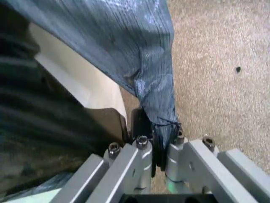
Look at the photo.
depth to the surface at (233,50)	29.9 cm
estimated depth of the surface at (238,71)	27.8 cm
farther one between the surface at (186,80) and the surface at (242,148)	the surface at (186,80)
farther from lens, the surface at (227,40) or the surface at (189,131)	the surface at (227,40)
the surface at (229,100) z distance from camera	26.2 cm
the surface at (242,148) to the surface at (233,50) straight line	16.5 cm
